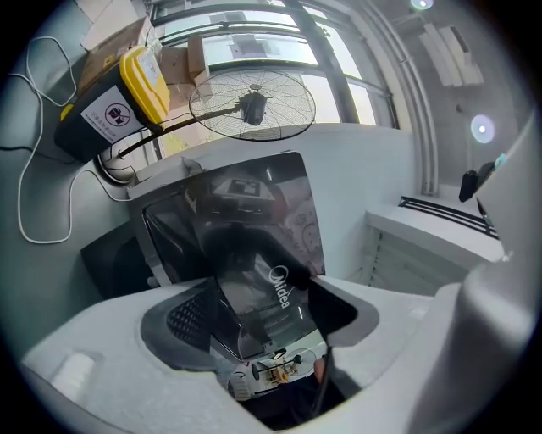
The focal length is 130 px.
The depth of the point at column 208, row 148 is 89.1 centimetres.
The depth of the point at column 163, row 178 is 73.8 centimetres.
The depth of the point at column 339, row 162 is 124.9 centimetres.
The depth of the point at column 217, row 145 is 90.3 centimetres.
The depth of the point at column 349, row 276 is 186.6 centimetres.
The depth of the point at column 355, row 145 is 125.8 centimetres.
